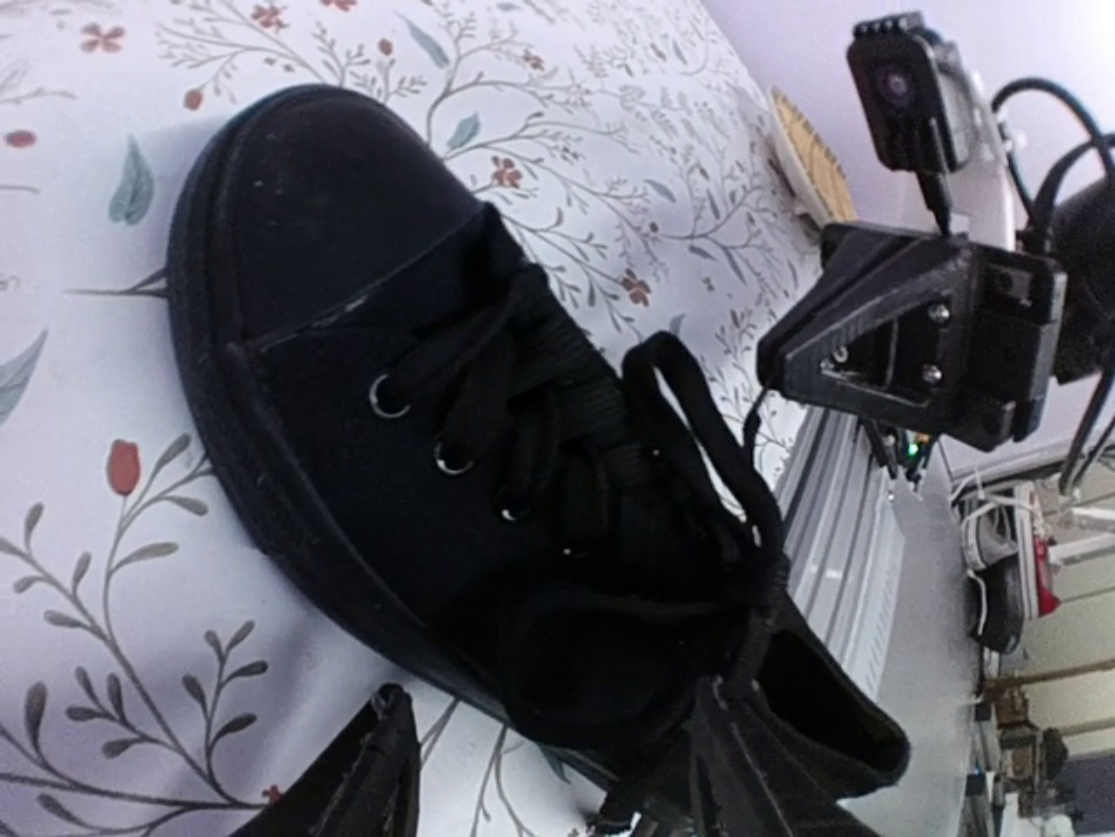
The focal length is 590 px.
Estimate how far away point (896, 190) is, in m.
0.580
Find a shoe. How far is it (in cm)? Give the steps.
Location: (497, 506)
Edges: (338, 623), (576, 325)
Size in pixels = sqrt((576 - 338)**2 + (623 - 325)**2) = 381 px
Actual size ~ 8.1 cm
Distance from the camera = focal length * actual size / size in pixels = 590 * 8.1 / 381 = 12.5 cm
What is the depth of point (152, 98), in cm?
11.7
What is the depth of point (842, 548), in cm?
32.7
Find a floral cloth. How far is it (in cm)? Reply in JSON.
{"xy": [176, 684], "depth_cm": 9.2}
